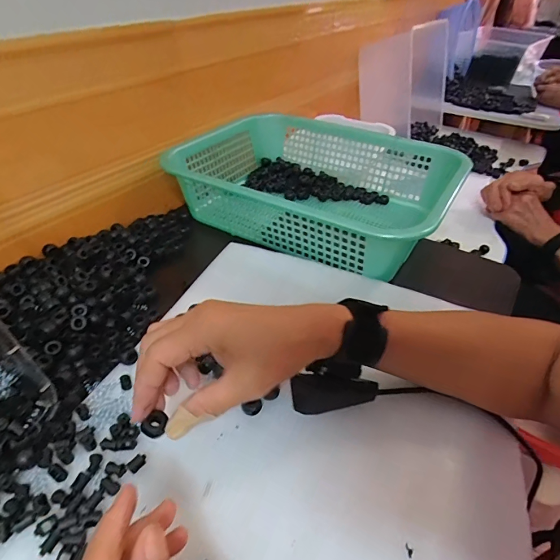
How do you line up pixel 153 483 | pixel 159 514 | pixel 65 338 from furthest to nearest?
pixel 65 338 → pixel 153 483 → pixel 159 514

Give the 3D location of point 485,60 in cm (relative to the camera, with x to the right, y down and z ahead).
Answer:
(91.1, -97.7, 169.3)

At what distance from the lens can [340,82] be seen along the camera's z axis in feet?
3.137

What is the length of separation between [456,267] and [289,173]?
1.074ft

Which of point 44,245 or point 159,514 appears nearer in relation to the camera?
point 159,514

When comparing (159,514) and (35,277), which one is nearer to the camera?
(159,514)

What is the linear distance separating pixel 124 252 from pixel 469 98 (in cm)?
137.9

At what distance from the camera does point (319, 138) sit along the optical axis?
0.685 m

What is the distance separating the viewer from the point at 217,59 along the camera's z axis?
0.868m

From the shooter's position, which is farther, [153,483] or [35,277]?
[35,277]

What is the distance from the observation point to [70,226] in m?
0.504

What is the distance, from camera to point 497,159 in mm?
1059

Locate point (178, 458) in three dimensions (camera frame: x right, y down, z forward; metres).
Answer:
(-0.081, 0.143, 0.307)

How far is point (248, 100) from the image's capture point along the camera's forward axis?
3.187 ft

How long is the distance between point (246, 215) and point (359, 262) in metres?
0.164

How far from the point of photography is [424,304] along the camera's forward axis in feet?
1.438

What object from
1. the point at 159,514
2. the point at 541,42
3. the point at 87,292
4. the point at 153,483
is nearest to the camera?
the point at 159,514

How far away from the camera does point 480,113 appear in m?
1.239

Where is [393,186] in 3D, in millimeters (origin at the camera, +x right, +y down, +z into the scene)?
(194, -160, 654)

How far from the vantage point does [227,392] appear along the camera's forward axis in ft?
0.825

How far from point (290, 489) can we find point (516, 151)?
3.944 feet

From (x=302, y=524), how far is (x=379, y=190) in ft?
1.730

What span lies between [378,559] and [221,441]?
0.140 meters
